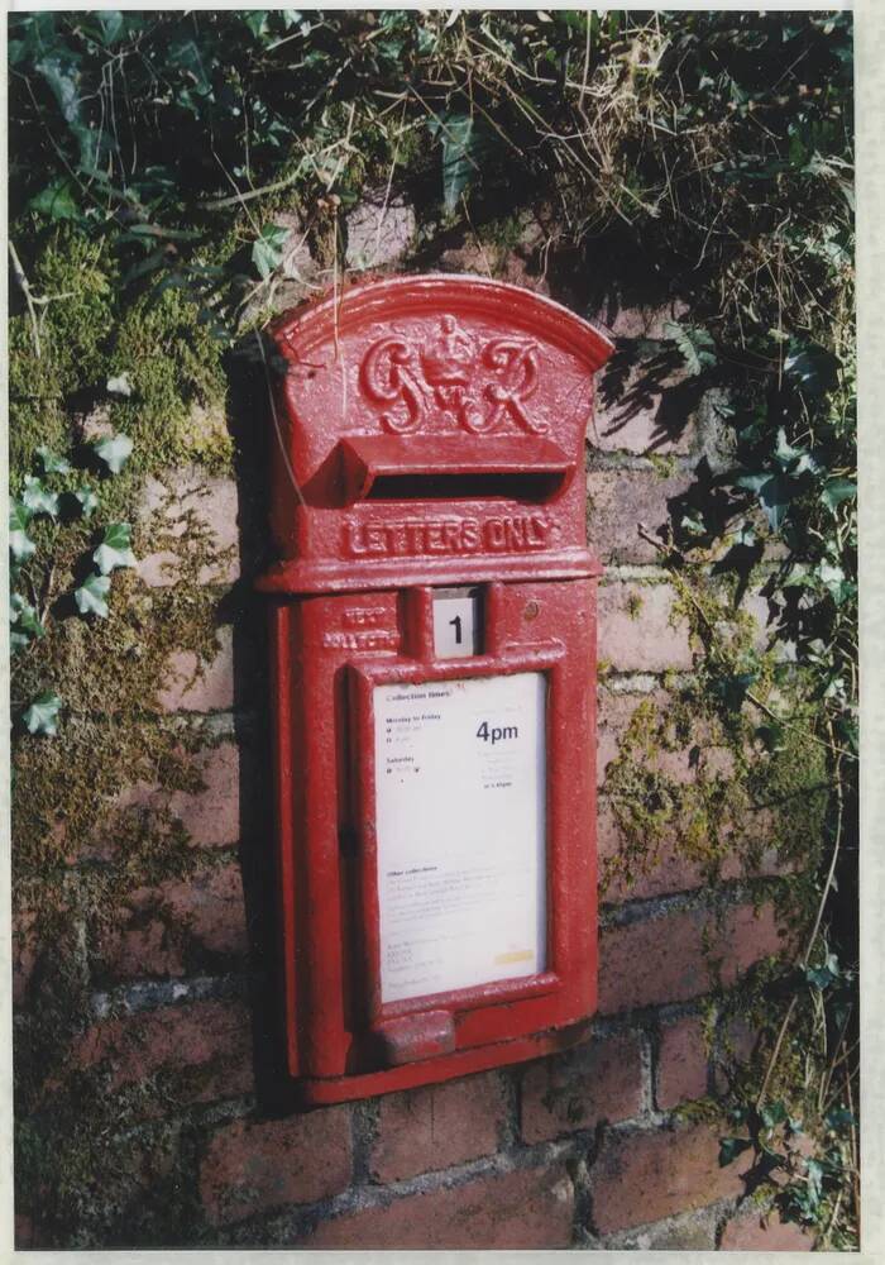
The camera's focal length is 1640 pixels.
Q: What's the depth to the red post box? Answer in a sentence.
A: The range from the camera to the red post box is 0.988 m.
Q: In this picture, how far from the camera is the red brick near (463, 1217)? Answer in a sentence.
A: The range from the camera to the red brick near (463, 1217) is 1.074 m.
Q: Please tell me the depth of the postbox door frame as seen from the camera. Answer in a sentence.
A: The estimated depth of the postbox door frame from the camera is 1.026 m.
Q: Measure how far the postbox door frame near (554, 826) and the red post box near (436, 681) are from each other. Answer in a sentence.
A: The actual distance between the postbox door frame near (554, 826) and the red post box near (436, 681) is close to 0.124 m.
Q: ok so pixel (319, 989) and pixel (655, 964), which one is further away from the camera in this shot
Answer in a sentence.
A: Of pixel (319, 989) and pixel (655, 964), the more remote from the camera is pixel (655, 964).
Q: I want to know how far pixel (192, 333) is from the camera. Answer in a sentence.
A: In this image, the depth of pixel (192, 333) is roughly 0.978 m.
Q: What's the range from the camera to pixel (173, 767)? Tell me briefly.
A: Pixel (173, 767) is at a depth of 0.991 m.
